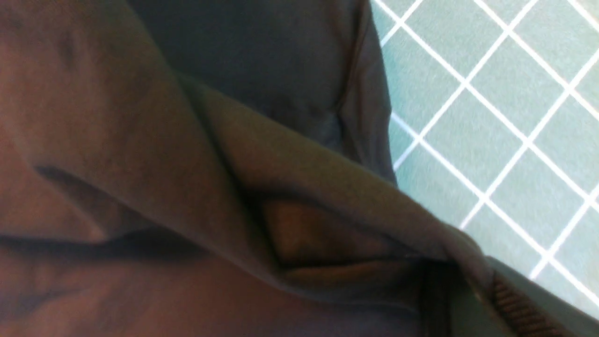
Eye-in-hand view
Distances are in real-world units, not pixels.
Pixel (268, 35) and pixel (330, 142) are 6.4 centimeters apart.
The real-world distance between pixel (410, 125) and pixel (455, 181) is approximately 4.0 centimeters.
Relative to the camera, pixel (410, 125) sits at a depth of 23.4 centimeters.
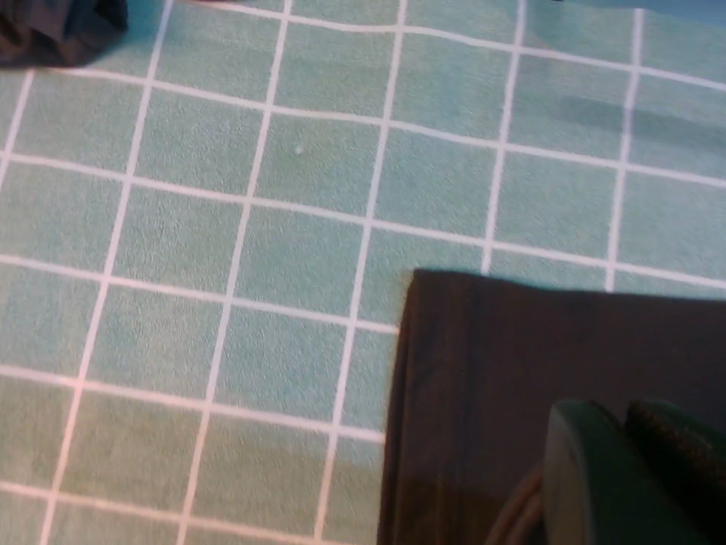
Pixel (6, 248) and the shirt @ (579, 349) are 21.5 centimeters apart.
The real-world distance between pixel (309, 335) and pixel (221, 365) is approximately 3.4 centimeters.
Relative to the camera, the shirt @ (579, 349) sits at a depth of 25.4 centimeters.
